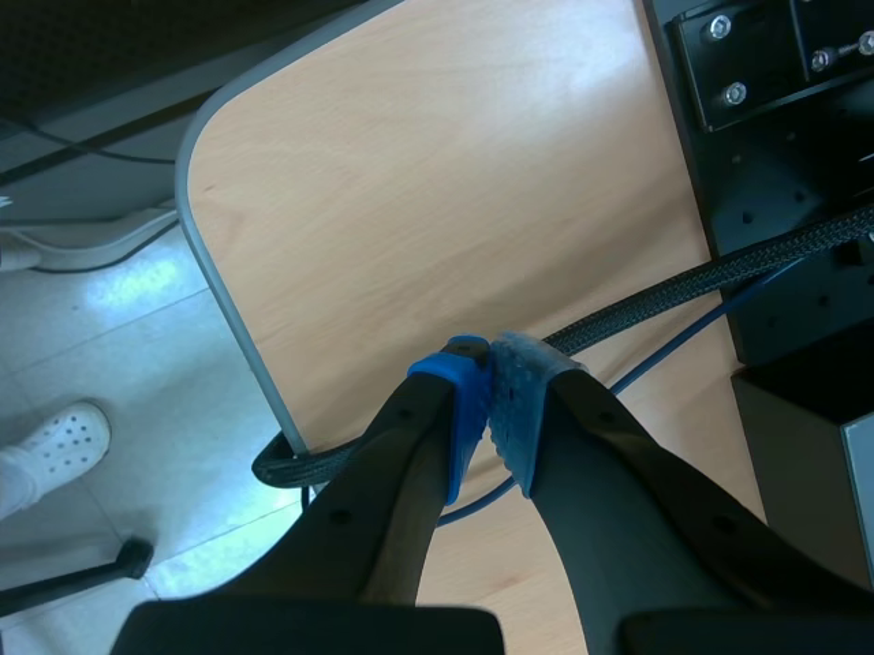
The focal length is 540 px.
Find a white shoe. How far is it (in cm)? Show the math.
Pixel: (71, 442)
Endpoints: (42, 424), (76, 477)
Size in pixels = sqrt((76 - 42)^2 + (477 - 424)^2) = 63 px
Real size: about 11.3 cm
Depth = focal length * real size / size in pixels = 540 * 11.3 / 63 = 96.9 cm
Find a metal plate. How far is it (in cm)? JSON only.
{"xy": [790, 164], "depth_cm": 27.1}
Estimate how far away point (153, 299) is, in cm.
96.9
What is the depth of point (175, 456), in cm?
104.0
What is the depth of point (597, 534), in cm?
8.8
